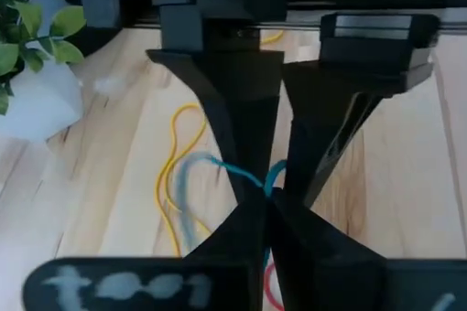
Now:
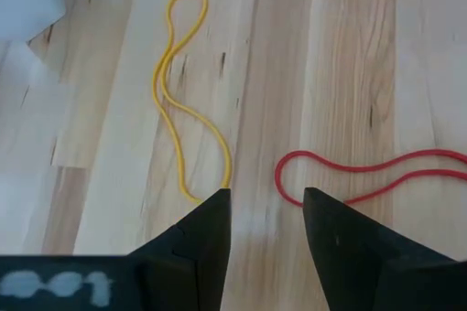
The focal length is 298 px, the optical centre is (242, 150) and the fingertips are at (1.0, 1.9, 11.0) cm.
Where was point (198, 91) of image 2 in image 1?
[196, 197]
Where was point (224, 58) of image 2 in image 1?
[220, 168]
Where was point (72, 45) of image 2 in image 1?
[86, 145]
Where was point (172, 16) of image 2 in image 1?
[176, 128]
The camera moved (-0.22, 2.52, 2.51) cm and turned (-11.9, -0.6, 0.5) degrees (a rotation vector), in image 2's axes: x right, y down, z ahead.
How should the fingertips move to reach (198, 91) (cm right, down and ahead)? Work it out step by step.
In image 1: (196, 197)
Lens distortion: small
With the camera's turn undone = (196, 197) rotated by (11.9, 0.6, -0.5) degrees = (200, 135)
Shift in y = 135 − 91 = 44 px
Pixels from centre = 135 − 150 = -15 px
Depth = (focal length × move down − pixels from centre × move ahead) ÷ shift = (298 × 2.52 − (-15) × 2.51) ÷ 44 = (750.96 − (-37.65)) ÷ 44 = 788.61 ÷ 44 = 17.9 cm
Right of the camera = (x − centre x) × depth ÷ focal length = (198 − 242) × 17.9 ÷ 298 = -2.6 cm
Down from the camera = (y − centre y) × depth ÷ focal length = (91 − 150) × 17.9 ÷ 298 = -3.5 cm
From the fingertips = (right, down, depth) − fingertips = (-2.6, -3.5, 17.9) − (1.0, 1.9, 11.0) = (-3.6, -5.4, 6.9) cm
Between the fingers? no
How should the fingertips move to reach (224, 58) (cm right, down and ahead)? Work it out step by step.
In image 1: (220, 168)
Lens distortion: small
With the camera's turn undone = (220, 168) rotated by (11.9, 0.6, -0.5) degrees = (223, 106)
Shift in y = 106 − 58 = 48 px
Pixels from centre = 106 − 150 = -44 px
Depth = (focal length × move down − pixels from centre × move ahead) ÷ shift = (298 × 2.52 − (-44) × 2.51) ÷ 48 = (750.96 − (-110.44)) ÷ 48 = 861.4 ÷ 48 = 17.9 cm
Right of the camera = (x − centre x) × depth ÷ focal length = (224 − 242) × 17.9 ÷ 298 = -1.1 cm
Down from the camera = (y − centre y) × depth ÷ focal length = (58 − 150) × 17.9 ÷ 298 = -5.5 cm
From the fingertips = (right, down, depth) − fingertips = (-1.1, -5.5, 17.9) − (1.0, 1.9, 11.0) = (-2.1, -7.4, 6.9) cm
Between the fingers? no
